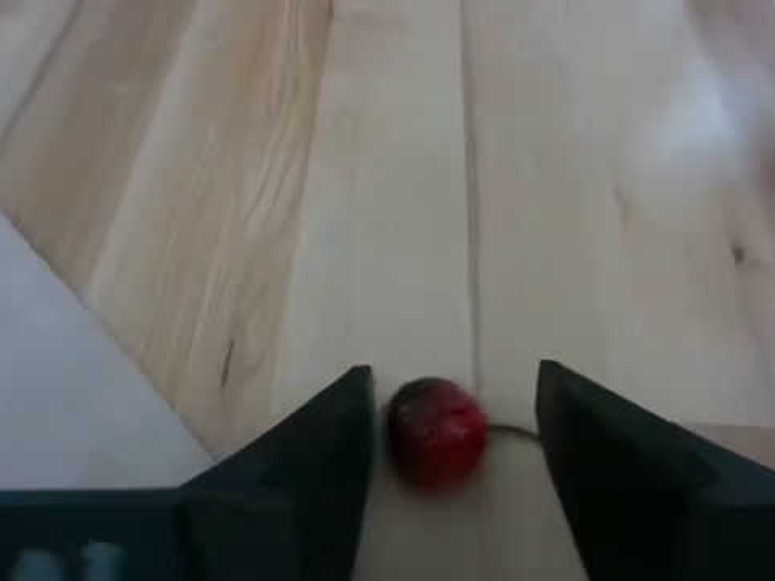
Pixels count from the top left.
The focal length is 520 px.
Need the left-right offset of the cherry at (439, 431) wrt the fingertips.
0.4 cm to the left.

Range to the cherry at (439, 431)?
9.3 cm.

